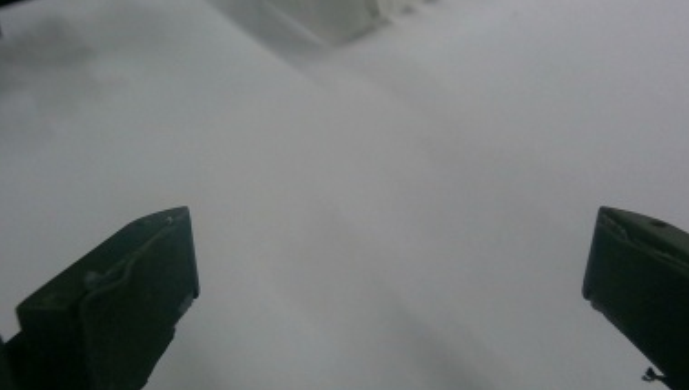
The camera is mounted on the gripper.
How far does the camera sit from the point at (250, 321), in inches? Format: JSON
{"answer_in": 7}
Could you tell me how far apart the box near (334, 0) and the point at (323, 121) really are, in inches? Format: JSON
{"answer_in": 3}
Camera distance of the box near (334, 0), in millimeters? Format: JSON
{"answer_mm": 263}
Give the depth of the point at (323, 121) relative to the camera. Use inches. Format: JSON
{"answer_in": 10}
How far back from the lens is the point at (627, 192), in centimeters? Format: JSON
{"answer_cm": 19}
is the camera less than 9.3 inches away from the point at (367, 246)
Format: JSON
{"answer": true}
